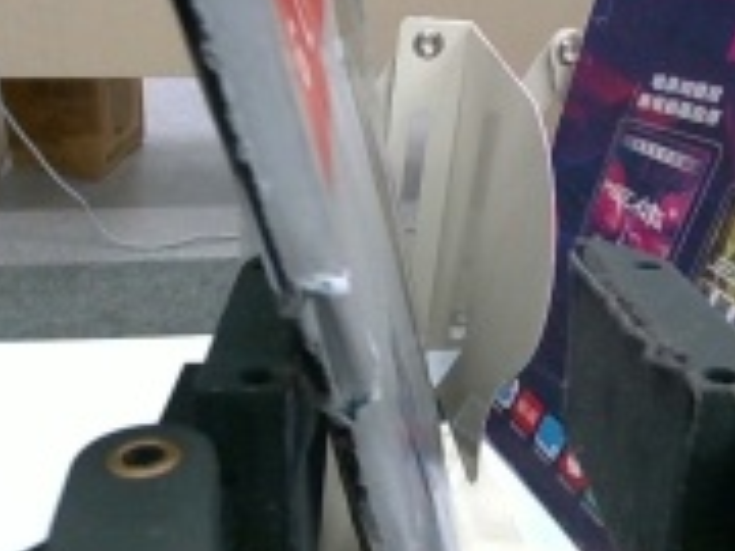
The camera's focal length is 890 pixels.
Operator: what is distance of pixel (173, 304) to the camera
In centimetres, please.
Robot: About 155 centimetres.
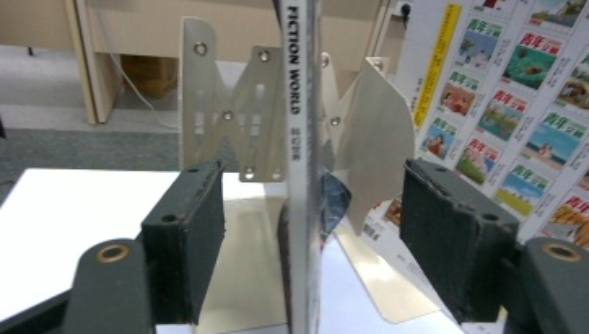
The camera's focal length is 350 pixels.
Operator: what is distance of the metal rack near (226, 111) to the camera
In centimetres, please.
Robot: About 30 centimetres.
